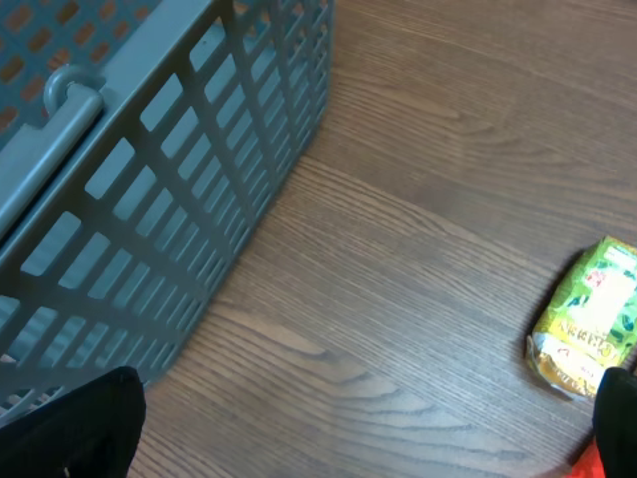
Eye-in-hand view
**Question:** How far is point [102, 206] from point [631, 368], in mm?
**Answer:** 410

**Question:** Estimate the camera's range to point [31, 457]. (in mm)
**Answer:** 70

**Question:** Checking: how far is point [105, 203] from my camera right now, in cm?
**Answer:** 19.7

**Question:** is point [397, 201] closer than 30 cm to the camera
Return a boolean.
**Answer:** False

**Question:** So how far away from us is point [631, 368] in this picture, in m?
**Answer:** 0.343

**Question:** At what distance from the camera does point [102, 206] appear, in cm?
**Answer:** 19.6

